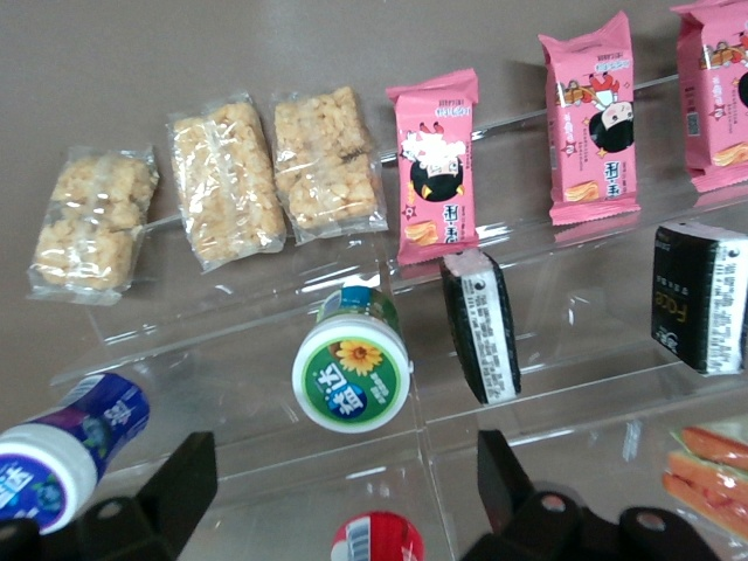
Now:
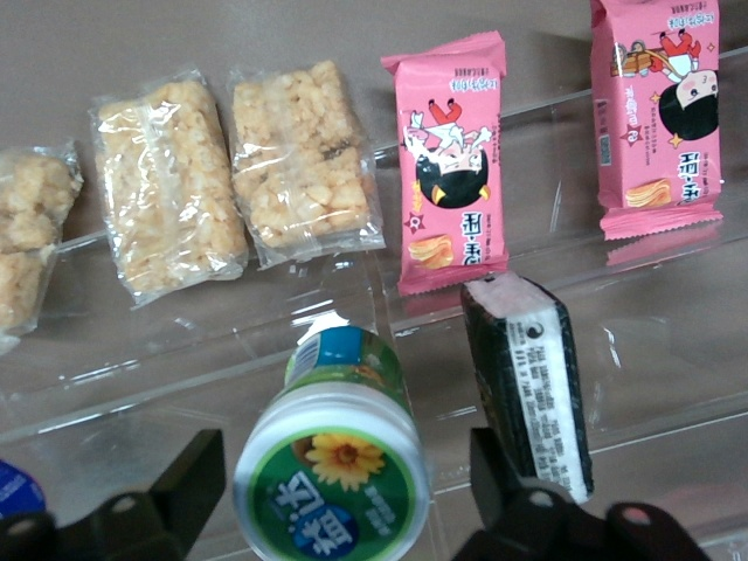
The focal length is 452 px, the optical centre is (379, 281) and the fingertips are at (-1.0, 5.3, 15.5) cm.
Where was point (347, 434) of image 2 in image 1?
[360, 341]
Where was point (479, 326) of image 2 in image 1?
[447, 283]
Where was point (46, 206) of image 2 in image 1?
[135, 196]
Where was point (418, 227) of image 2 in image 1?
[412, 215]
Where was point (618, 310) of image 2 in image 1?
[570, 279]
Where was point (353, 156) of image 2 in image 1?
[365, 160]
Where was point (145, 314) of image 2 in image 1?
[208, 279]
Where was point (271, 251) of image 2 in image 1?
[304, 232]
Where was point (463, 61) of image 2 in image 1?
[445, 94]
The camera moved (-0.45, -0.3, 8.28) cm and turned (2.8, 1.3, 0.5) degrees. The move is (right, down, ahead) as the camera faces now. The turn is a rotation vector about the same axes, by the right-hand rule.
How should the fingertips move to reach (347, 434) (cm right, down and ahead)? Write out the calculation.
Match in image 1: (360, 341)
Lens distortion: small
Without the rotation = (360, 341) rotated by (-2.8, -1.3, -0.5) degrees = (350, 364)
Parallax in y = 364 - 434 = -70 px
Pixels from centre = 364 - 281 = 83 px
Depth = (focal length * move down - pixels from centre * move ahead) / parallax = (452 * (-0.3) - 83 * 8.28) / (-70) = (-135.6 - 687.24) / (-70) = -822.84 / (-70) = 11.8 cm
Right of the camera = (x - centre x) * depth / focal length = (347 - 379) * 11.8 / 452 = -0.8 cm
Down from the camera = (y - centre y) * depth / focal length = (434 - 281) * 11.8 / 452 = 4.0 cm
Offset = (right, down, depth) - fingertips = (-0.8, 4.0, 11.8) - (-1.0, 5.3, 15.5) = (0.2, -1.3, -3.7) cm
Would the fingertips close on that exact spot? maybe
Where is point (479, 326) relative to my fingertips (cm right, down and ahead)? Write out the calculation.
Match in image 1: (447, 283)
Lens distortion: small
Without the rotation = (447, 283) rotated by (-2.8, -1.3, -0.5) degrees = (437, 305)
Parallax in x = 437 - 479 = -42 px
Pixels from centre = 437 - 379 = 58 px
Depth = (focal length * move right - pixels from centre * move ahead) / parallax = (452 * (-0.45) - 58 * 8.28) / (-42) = (-203.4 - 480.24) / (-42) = -683.64 / (-42) = 16.3 cm
Right of the camera = (x - centre x) * depth / focal length = (479 - 379) * 16.3 / 452 = 3.6 cm
Down from the camera = (y - centre y) * depth / focal length = (326 - 281) * 16.3 / 452 = 1.6 cm
Offset = (right, down, depth) - fingertips = (3.6, 1.6, 16.3) - (-1.0, 5.3, 15.5) = (4.6, -3.7, 0.8) cm
Would the fingertips close on that exact spot? no
